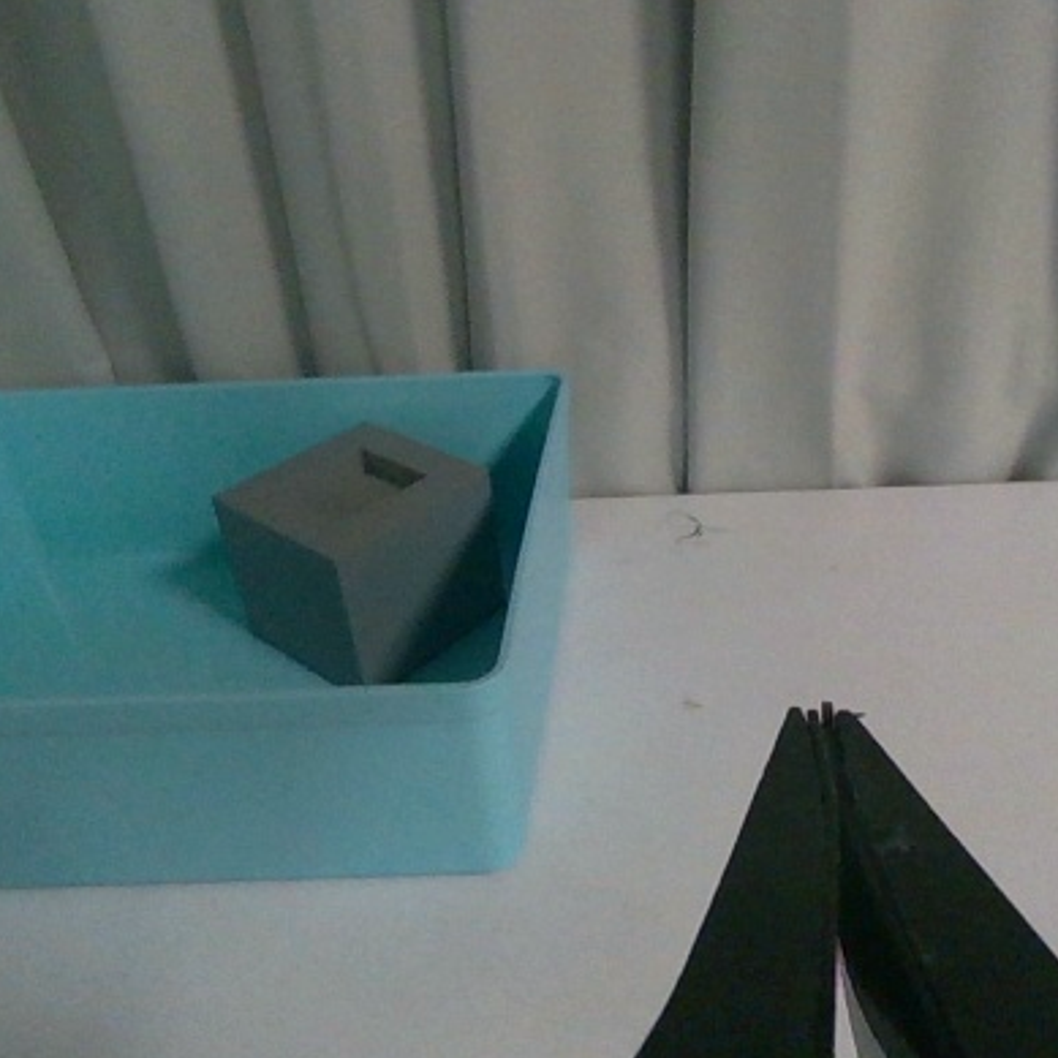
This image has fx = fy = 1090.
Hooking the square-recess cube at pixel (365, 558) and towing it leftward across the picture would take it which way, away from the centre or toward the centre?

away from the centre

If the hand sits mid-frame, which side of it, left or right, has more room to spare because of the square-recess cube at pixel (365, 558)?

right

